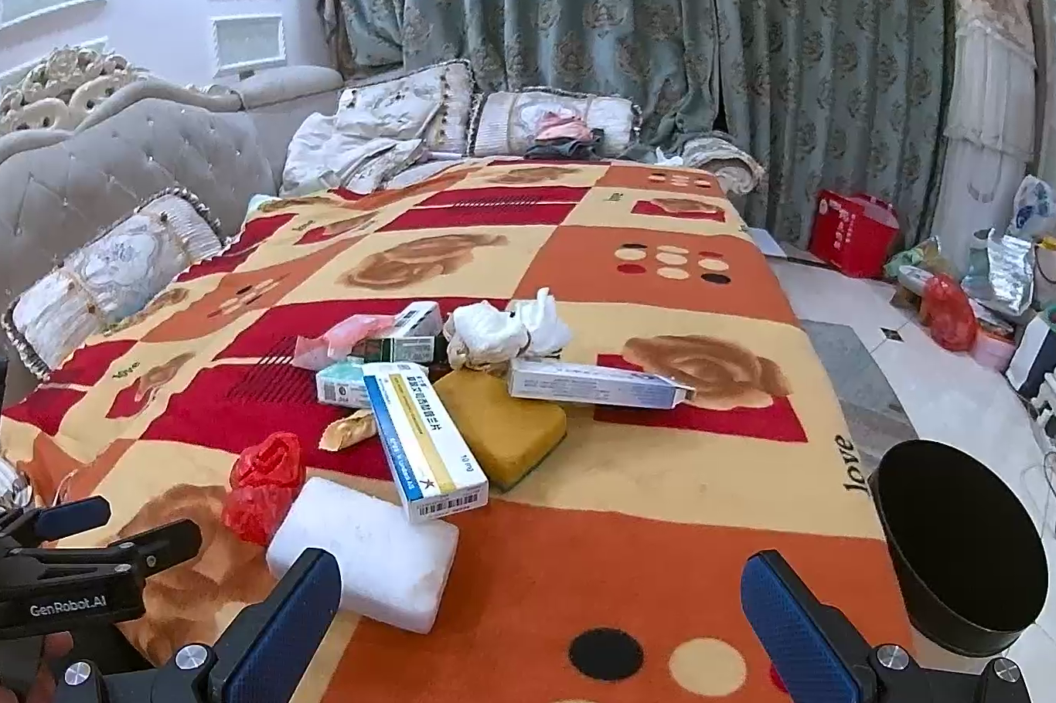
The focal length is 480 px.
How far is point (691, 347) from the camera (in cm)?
41.0
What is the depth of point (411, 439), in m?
0.26
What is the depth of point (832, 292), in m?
1.62
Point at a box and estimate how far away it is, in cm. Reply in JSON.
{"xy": [437, 475], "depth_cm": 23.8}
